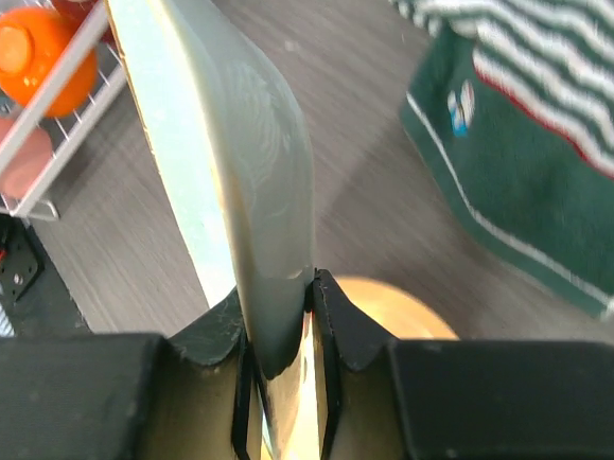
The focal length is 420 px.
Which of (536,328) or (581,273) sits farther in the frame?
(536,328)

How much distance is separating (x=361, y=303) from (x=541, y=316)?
0.411 ft

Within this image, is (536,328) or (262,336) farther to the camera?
(536,328)

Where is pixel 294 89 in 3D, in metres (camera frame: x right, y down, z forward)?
(-0.012, -0.134, 0.393)

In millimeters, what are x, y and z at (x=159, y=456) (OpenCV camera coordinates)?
(-14, 21, 38)

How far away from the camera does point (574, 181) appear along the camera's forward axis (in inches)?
10.43

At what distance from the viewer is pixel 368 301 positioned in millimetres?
322

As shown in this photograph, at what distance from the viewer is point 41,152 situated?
44.9 centimetres

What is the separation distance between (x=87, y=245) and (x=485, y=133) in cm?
43.9

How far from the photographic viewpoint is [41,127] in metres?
0.47

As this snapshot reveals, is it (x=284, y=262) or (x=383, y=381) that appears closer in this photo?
(x=383, y=381)

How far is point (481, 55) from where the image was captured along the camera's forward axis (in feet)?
0.85

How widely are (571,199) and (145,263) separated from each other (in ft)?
1.27

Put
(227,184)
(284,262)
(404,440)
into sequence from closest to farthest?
1. (404,440)
2. (227,184)
3. (284,262)

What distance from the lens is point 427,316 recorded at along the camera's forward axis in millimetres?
291

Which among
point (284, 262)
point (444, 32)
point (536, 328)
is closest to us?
point (284, 262)

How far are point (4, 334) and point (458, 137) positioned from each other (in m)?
0.58

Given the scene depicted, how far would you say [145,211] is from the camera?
45.2cm

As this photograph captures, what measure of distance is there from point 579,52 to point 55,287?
1.831 ft

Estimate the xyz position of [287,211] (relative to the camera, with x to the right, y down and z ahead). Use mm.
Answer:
(-5, -5, 114)

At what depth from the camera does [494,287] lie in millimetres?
300

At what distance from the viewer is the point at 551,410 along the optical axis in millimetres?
31

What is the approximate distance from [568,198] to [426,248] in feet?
0.33
